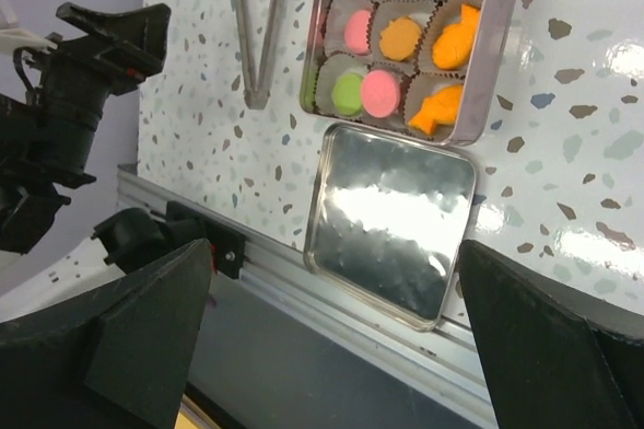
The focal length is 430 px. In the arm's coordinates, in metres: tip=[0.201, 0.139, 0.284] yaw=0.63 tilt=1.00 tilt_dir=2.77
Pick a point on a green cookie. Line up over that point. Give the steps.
Green cookie: pixel (347, 87)
Spot straight below the gripper: (545, 197)
Gap right in the image ≈ -0.196 m
Gap up in the image ≈ 0.108 m
Image right, in the arm's axes = (cos(yaw), sin(yaw)) = (cos(0.63), sin(0.63)) = (0.808, 0.589)
Image up, in the arm's axes = (-sin(yaw), cos(yaw)) = (-0.589, 0.808)
Move = gap right · image right + gap up · image up = -0.196 · (0.808, 0.589) + 0.108 · (-0.589, 0.808) = (-0.222, -0.028) m
Target = tip + move = (0.201, 0.139) + (-0.222, -0.028) = (-0.021, 0.111) m
Distance to move = √((-0.222)² + (-0.028)²) = 0.224 m
Lined up already (within 0.02 m)? 0.224 ≥ 0.02, so no
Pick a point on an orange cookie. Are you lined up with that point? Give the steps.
Orange cookie: pixel (400, 37)
Spot straight below the gripper: (545, 197)
Gap right in the image ≈ -0.126 m
Gap up in the image ≈ 0.145 m
Image right, in the arm's axes = (cos(yaw), sin(yaw)) = (cos(0.63), sin(0.63)) = (0.808, 0.589)
Image up, in the arm's axes = (-sin(yaw), cos(yaw)) = (-0.589, 0.808)
Move = gap right · image right + gap up · image up = -0.126 · (0.808, 0.589) + 0.145 · (-0.589, 0.808) = (-0.187, 0.043) m
Target = tip + move = (0.201, 0.139) + (-0.187, 0.043) = (0.014, 0.182) m
Distance to move = √((-0.187)² + 0.043²) = 0.192 m
Lined up (within 0.02 m)? 0.192 ≥ 0.02, so no
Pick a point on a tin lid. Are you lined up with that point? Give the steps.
Tin lid: pixel (393, 196)
Spot straight below the gripper: (545, 197)
Gap right in the image ≈ -0.149 m
Gap up in the image ≈ -0.008 m
Image right, in the arm's axes = (cos(yaw), sin(yaw)) = (cos(0.63), sin(0.63)) = (0.808, 0.589)
Image up, in the arm's axes = (-sin(yaw), cos(yaw)) = (-0.589, 0.808)
Move = gap right · image right + gap up · image up = -0.149 · (0.808, 0.589) + (-0.008) · (-0.589, 0.808) = (-0.116, -0.094) m
Target = tip + move = (0.201, 0.139) + (-0.116, -0.094) = (0.085, 0.045) m
Distance to move = √((-0.116)² + (-0.094)²) = 0.149 m
Lined up (within 0.02 m)? 0.149 ≥ 0.02, so no
